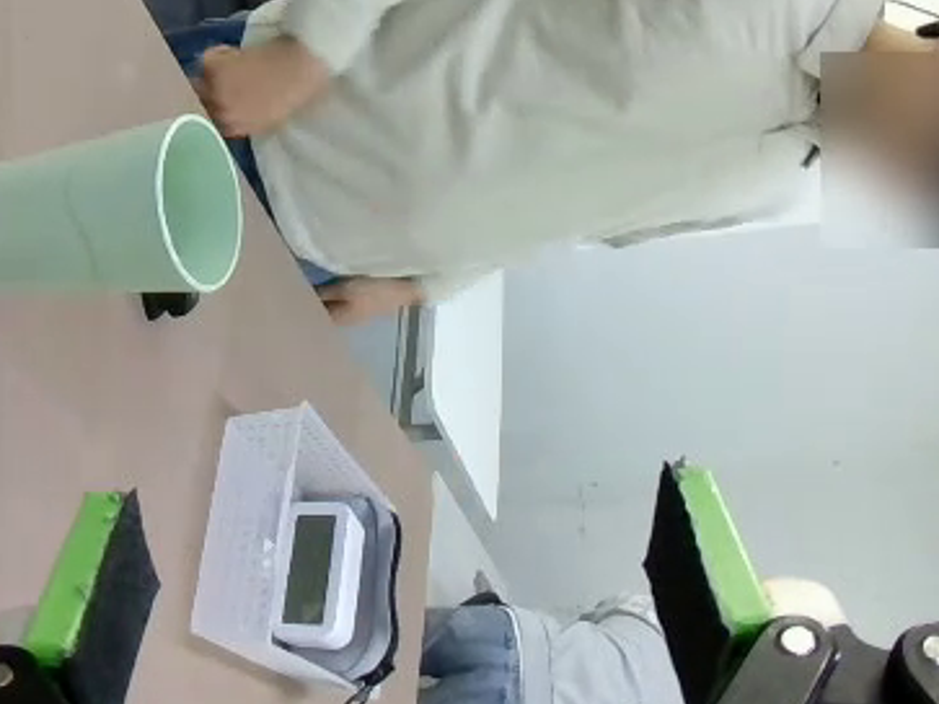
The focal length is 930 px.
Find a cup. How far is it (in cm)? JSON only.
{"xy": [84, 210], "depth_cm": 43.2}
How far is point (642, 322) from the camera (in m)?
2.873
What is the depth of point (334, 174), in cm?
101.2
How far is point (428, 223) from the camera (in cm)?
101.5
